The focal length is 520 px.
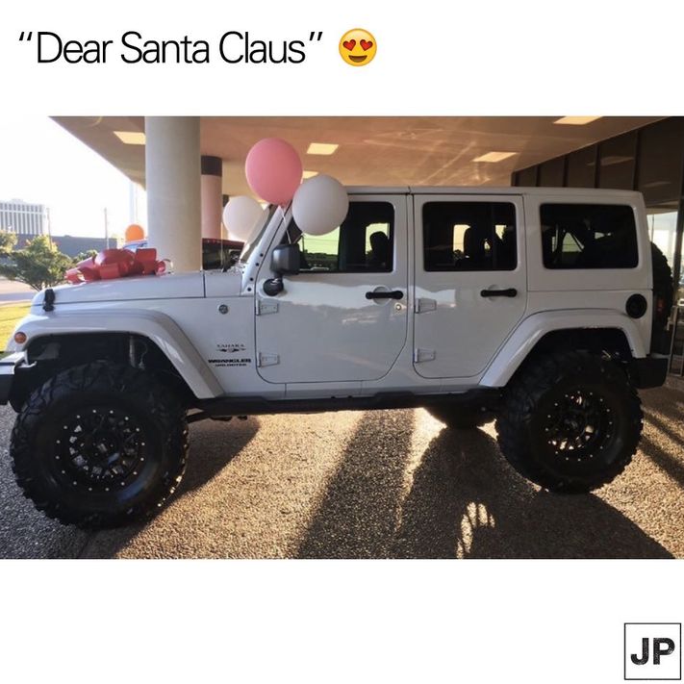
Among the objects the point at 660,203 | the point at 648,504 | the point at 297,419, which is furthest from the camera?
the point at 660,203

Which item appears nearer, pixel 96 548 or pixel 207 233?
pixel 96 548

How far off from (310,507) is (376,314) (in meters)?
1.26

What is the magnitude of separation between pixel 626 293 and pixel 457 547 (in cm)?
206

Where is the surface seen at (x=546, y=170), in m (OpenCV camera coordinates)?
(4.30, -3.59, 10.85)

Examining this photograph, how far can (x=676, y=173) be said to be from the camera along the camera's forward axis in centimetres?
714

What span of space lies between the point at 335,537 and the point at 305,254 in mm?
1673

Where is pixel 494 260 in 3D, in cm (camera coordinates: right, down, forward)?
(100, -54, 339)

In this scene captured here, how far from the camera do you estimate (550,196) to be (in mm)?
3464

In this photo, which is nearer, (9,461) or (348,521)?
(348,521)

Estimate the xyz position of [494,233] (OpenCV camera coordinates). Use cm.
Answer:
(100, -72, 341)

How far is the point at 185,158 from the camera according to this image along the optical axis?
7020mm

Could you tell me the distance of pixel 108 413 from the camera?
2.94 m

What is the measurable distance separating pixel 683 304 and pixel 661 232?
1128mm

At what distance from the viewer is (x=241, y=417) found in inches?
132

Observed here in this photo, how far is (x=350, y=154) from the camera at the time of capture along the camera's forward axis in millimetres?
10462

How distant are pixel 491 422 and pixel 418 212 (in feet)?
7.96

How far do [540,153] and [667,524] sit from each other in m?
8.69

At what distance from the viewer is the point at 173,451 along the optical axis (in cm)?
299

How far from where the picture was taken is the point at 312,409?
3303 millimetres

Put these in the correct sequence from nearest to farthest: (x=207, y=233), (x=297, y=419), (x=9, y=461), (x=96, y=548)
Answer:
(x=96, y=548) → (x=9, y=461) → (x=297, y=419) → (x=207, y=233)

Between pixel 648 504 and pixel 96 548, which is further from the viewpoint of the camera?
pixel 648 504

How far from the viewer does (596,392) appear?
335 centimetres
